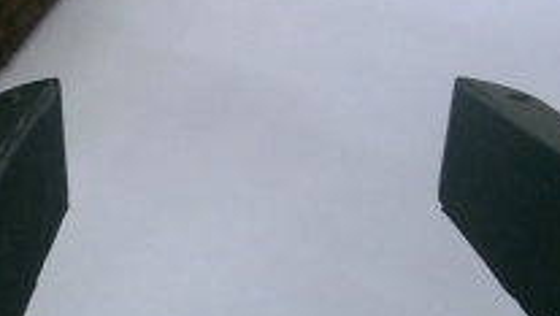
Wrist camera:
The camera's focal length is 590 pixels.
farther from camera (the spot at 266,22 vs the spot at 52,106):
spot at 266,22
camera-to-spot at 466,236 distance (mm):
105
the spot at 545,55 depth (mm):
249
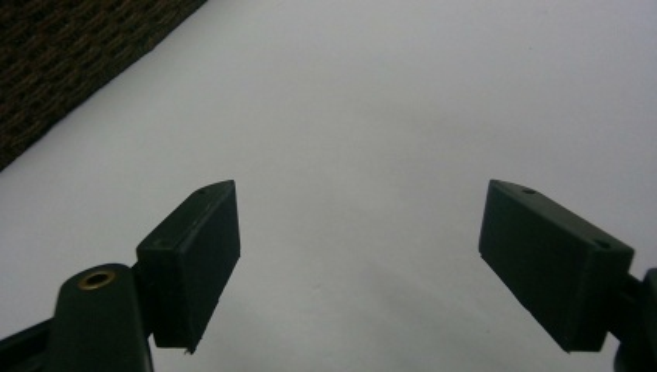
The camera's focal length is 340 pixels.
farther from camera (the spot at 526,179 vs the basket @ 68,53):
basket @ 68,53
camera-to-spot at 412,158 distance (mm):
196
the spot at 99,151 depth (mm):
266
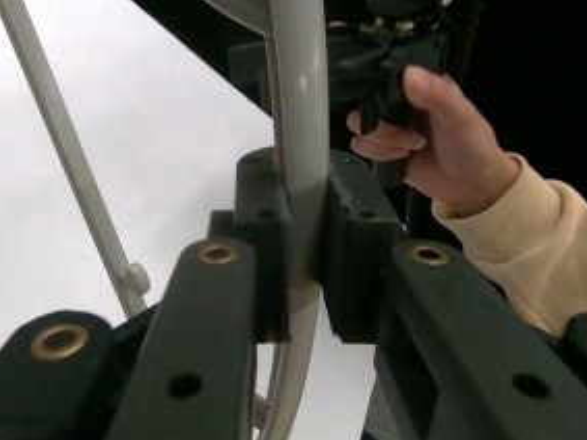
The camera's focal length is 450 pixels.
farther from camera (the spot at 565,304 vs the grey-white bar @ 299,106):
spot at 565,304
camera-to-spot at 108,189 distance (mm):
337
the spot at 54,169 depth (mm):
319
